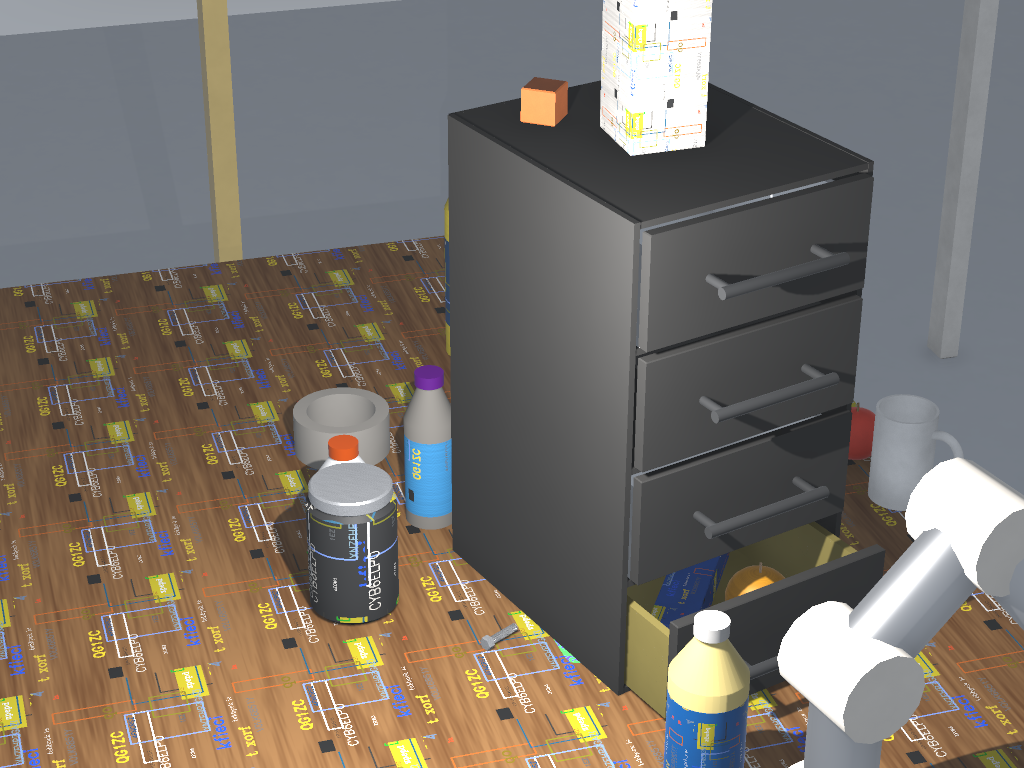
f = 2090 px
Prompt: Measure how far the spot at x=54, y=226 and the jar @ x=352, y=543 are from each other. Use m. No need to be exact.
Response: approx. 3.3 m

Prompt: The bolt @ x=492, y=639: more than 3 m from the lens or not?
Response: no

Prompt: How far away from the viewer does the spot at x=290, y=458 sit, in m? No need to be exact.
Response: approx. 2.3 m

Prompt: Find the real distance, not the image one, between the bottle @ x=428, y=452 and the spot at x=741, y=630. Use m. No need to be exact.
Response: approx. 0.4 m

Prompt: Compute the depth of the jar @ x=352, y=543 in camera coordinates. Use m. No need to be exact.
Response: approx. 2.0 m

